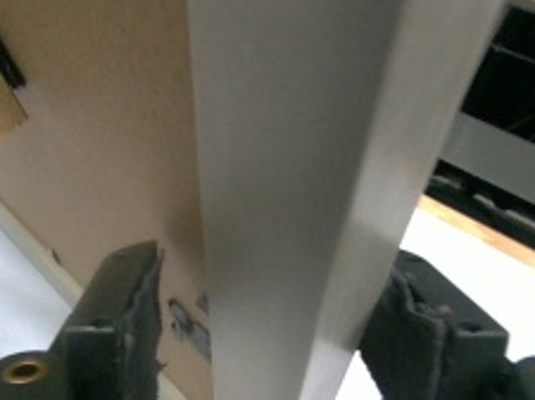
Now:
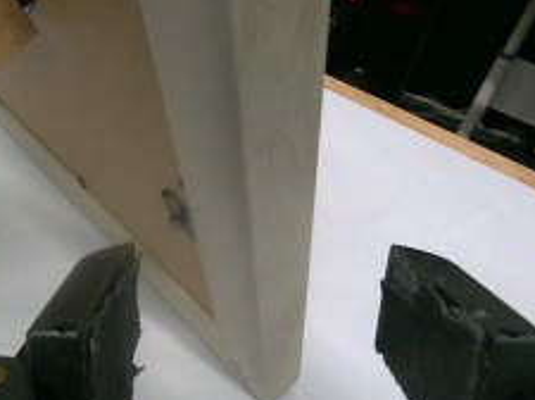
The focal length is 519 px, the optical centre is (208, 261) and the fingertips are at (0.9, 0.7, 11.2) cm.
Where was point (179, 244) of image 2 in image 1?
[184, 355]
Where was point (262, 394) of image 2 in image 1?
out of view
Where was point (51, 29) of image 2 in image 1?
[44, 115]
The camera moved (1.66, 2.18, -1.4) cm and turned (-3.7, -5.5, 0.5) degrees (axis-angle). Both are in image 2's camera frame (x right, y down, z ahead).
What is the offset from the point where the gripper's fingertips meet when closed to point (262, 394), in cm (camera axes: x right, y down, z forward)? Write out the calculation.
Same point in image 1: out of view, so can't triangulate
Depth by eye ≈ 18.2 cm
Right of the camera = (x - centre x) × depth / focal length = (262 - 208) × 18.2 / 519 = 1.9 cm
Down from the camera = (y - centre y) × depth / focal length = (394 - 261) × 18.2 / 519 = 4.7 cm
From the fingertips = (right, down, depth) - fingertips = (1.9, 4.7, 18.2) - (0.9, 0.7, 11.2) = (1.0, 4.0, 7.0) cm
Would the fingertips close on that exact spot? no
